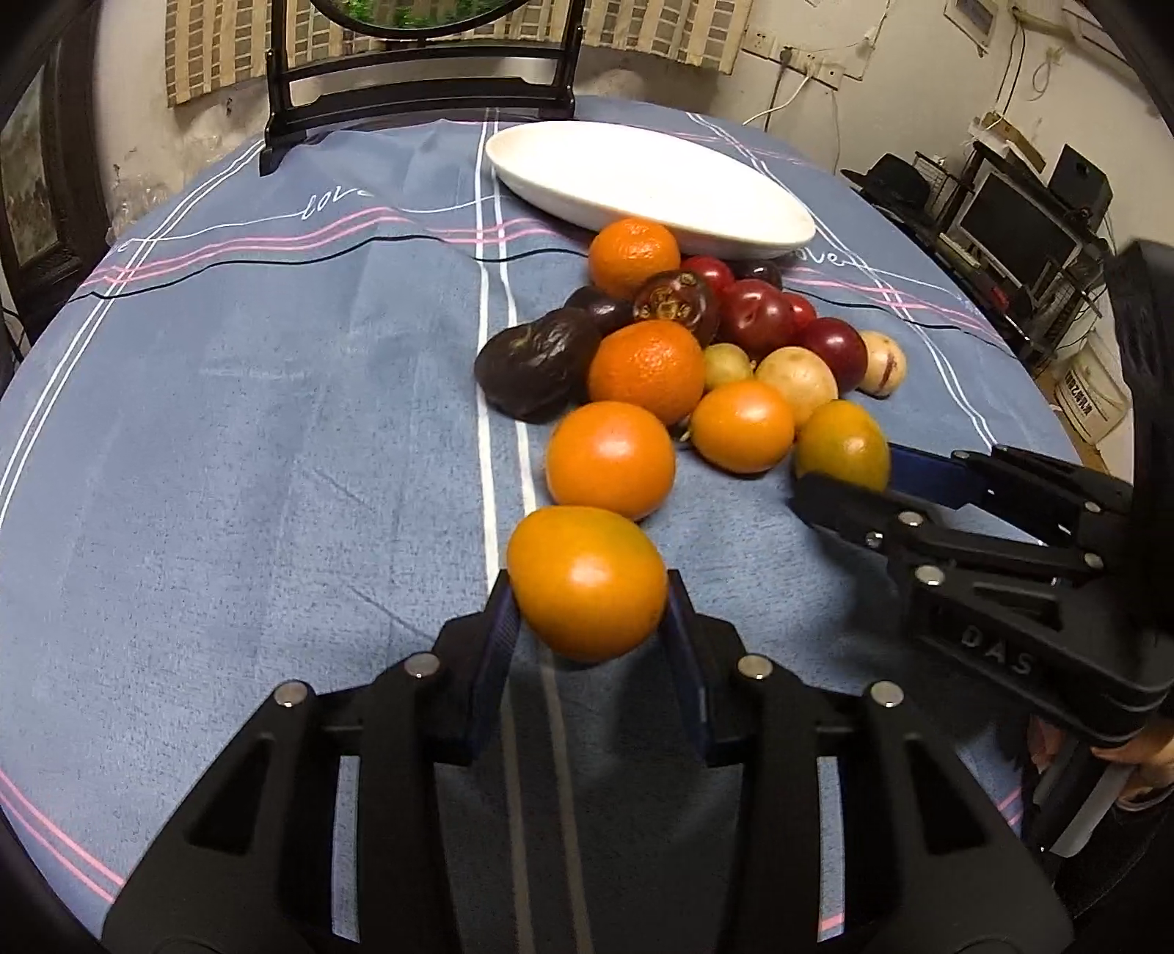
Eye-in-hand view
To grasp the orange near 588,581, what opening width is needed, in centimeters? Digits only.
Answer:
3.5
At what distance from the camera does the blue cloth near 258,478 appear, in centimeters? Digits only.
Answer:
12.9
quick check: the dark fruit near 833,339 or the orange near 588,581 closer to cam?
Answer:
orange
